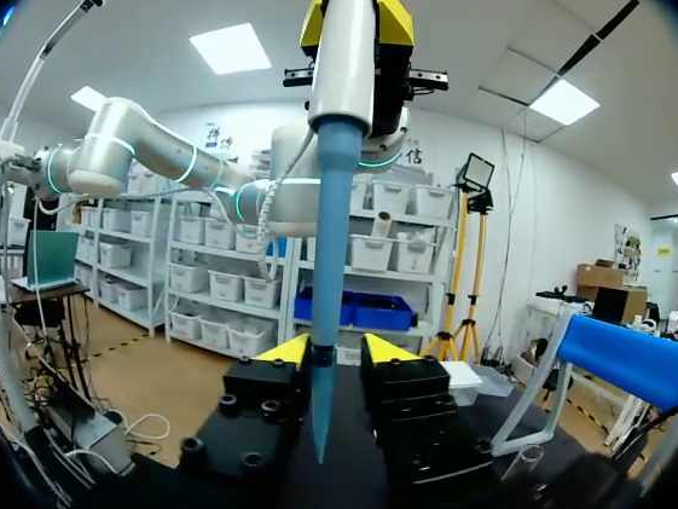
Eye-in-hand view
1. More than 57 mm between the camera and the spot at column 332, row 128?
Yep
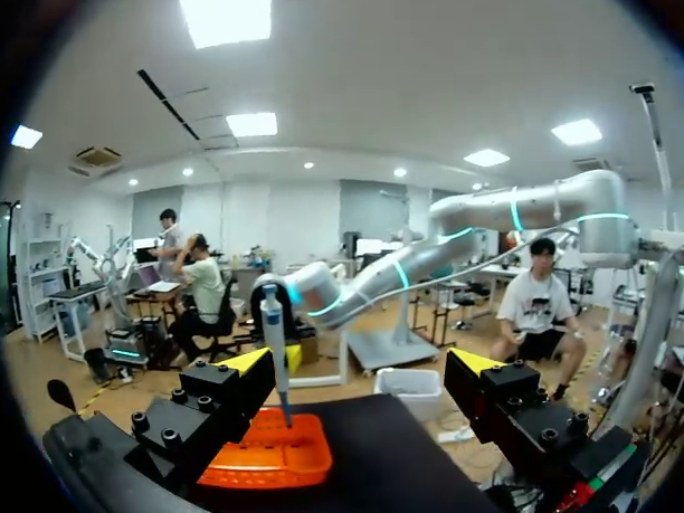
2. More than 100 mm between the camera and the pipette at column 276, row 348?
Yep
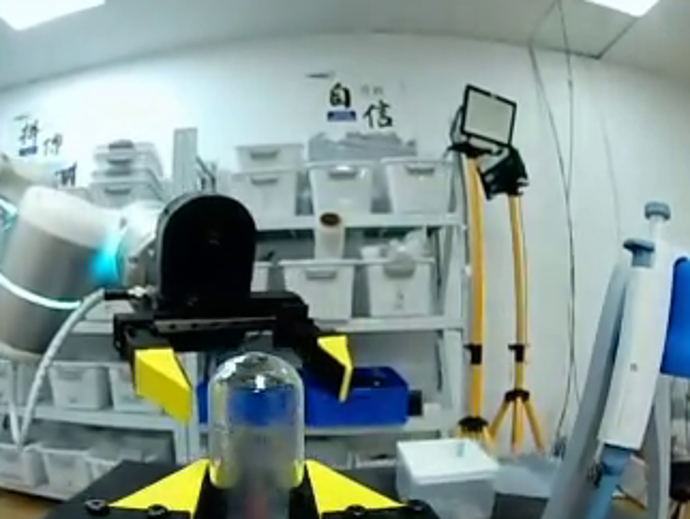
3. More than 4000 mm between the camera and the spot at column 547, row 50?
Nope
